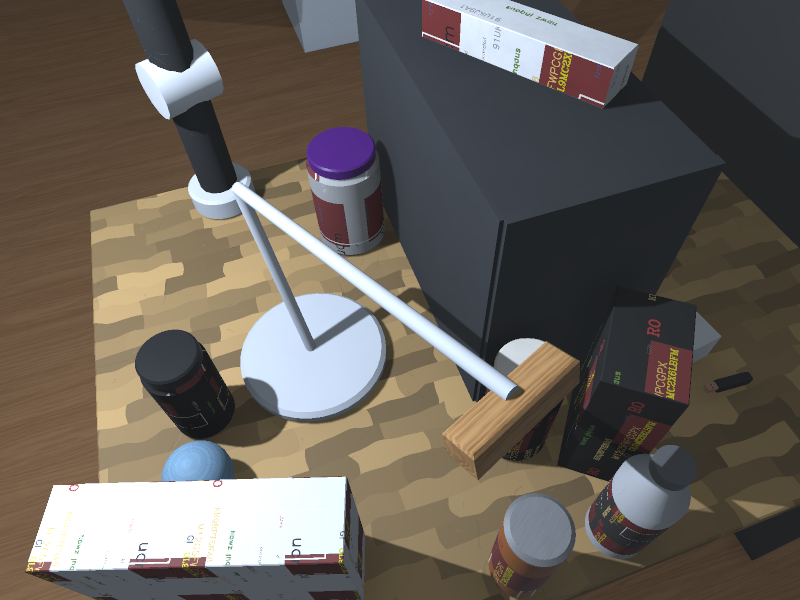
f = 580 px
> What's the range from the camera to pixel x=729, y=504?
56.4 cm
> I'd like to know the distance between the box at pixel x=630, y=383 and pixel x=38, y=63.
253.4 cm
> Quick one: depth of the box at pixel x=630, y=383?
44.4 cm
> Please determine how far apart the jar at pixel x=346, y=189 and the bottle at pixel x=641, y=501 are.
43.7 cm
